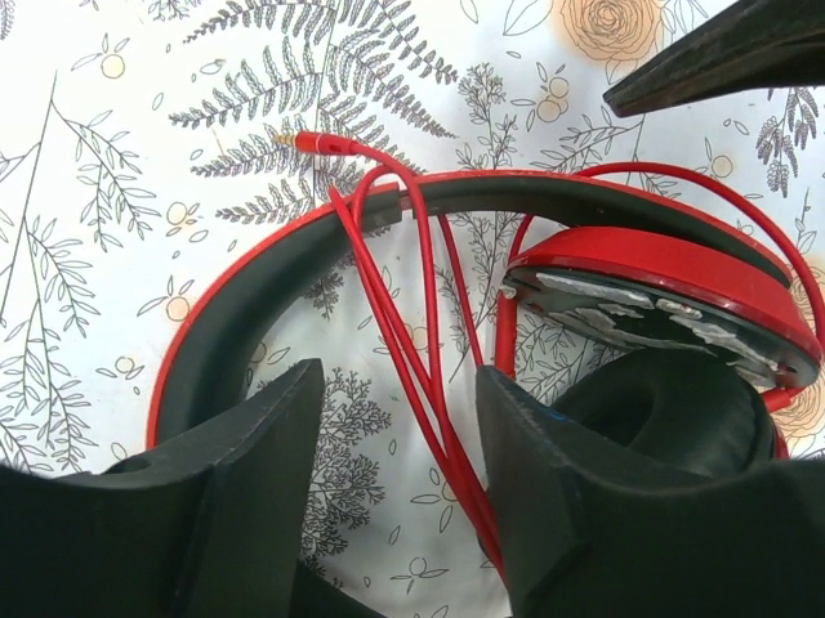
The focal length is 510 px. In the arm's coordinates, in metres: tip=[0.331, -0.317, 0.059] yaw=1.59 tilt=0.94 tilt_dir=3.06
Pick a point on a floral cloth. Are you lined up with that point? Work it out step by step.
Floral cloth: at (145, 173)
Where the gripper would land, going straight down: (385, 367)
Error right in the picture ≈ -0.087 m
Error up in the picture ≈ 0.068 m
Picture right, in the arm's axes = (cos(yaw), sin(yaw)) = (cos(1.59), sin(1.59)) = (-0.019, 1.000)
Picture up, in the arm's axes = (-sin(yaw), cos(yaw)) = (-1.000, -0.019)
Move = error right × picture right + error up × picture up = -0.087 × (-0.019, 1.000) + 0.068 × (-1.000, -0.019) = (-0.066, -0.088) m
Target = tip + move = (0.331, -0.317) + (-0.066, -0.088) = (0.265, -0.405) m
Length of the move = √((-0.066)² + (-0.088)²) = 0.110 m
Lined up (within 0.02 m)? 0.110 ≥ 0.02, so no
